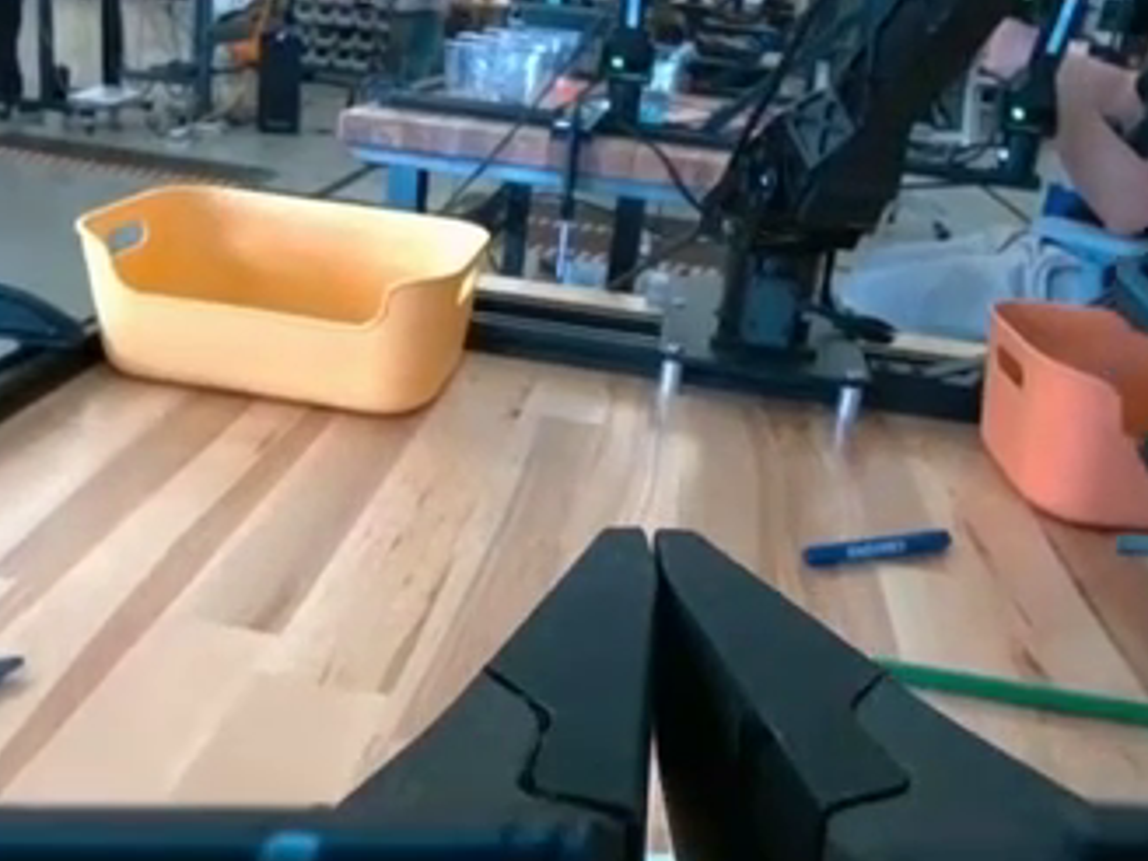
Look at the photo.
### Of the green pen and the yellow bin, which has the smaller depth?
The green pen

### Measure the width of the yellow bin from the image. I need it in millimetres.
195 millimetres

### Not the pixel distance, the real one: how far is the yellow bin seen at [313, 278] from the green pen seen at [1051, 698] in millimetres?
464 millimetres

